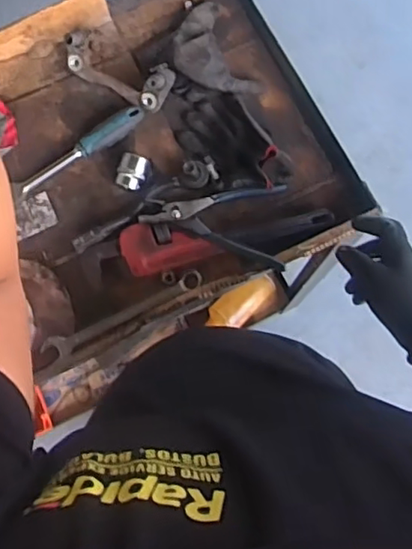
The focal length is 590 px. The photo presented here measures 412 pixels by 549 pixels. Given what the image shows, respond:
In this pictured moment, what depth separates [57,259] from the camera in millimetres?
805

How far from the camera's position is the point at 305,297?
159.8 cm

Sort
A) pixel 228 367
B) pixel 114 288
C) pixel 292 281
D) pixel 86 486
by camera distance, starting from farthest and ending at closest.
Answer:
pixel 292 281
pixel 114 288
pixel 228 367
pixel 86 486

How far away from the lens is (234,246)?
75.5cm

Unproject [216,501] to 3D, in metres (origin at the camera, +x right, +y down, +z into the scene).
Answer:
(0.005, 0.105, 0.286)

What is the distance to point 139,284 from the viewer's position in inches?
30.92

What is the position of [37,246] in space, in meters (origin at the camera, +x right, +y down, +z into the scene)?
(-0.227, -0.038, 0.804)

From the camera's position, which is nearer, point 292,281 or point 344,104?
point 292,281

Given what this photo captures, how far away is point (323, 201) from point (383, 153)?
1074 millimetres

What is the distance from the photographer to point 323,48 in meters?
1.806

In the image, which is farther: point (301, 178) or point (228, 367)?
point (301, 178)

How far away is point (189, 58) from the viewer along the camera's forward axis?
825 mm

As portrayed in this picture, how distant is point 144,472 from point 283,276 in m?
1.317

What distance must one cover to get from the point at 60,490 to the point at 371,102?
5.746ft

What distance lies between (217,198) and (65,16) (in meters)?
0.342

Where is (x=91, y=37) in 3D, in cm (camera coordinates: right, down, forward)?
(-16.3, -33.7, 82.1)

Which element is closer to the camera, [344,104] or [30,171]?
[30,171]

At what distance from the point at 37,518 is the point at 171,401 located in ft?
0.549

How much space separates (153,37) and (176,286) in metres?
0.384

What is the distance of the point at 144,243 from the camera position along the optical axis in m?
0.779

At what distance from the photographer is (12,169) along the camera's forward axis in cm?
82.1

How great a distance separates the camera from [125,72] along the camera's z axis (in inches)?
33.18

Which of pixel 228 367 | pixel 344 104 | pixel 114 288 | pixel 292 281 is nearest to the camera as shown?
pixel 228 367
